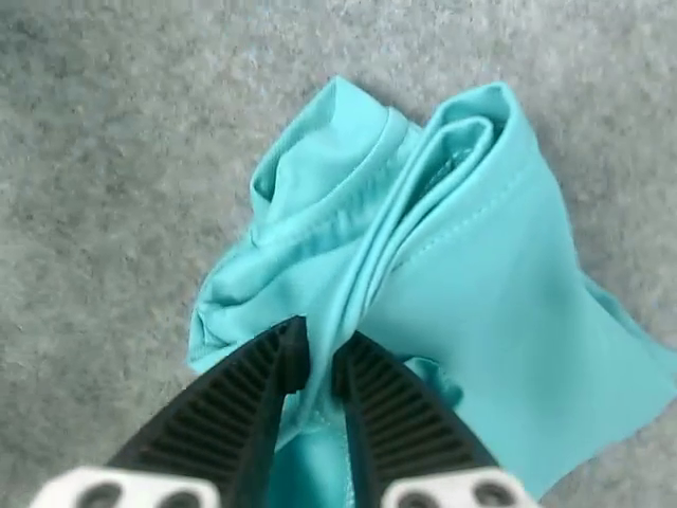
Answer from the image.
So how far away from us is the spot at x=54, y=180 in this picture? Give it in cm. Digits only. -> 17.8
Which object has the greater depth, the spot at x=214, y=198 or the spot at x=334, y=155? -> spot at x=214, y=198
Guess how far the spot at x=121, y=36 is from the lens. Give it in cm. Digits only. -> 16.7
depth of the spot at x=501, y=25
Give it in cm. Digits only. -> 17.5
